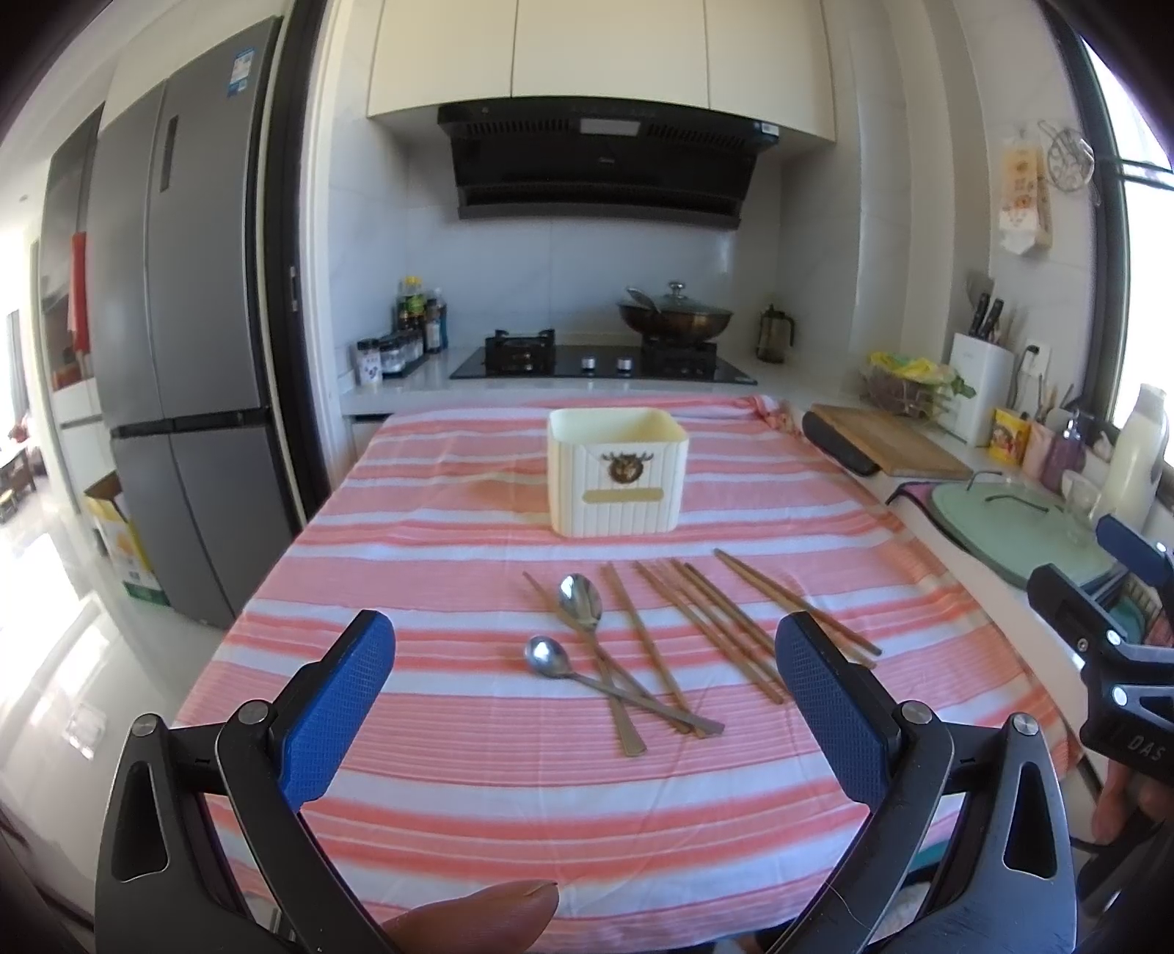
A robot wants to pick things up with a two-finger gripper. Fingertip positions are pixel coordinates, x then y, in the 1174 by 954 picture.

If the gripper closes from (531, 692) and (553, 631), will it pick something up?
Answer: Yes

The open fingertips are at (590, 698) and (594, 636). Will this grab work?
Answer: No

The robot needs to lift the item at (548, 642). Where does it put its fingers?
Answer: [[504, 658], [591, 659]]

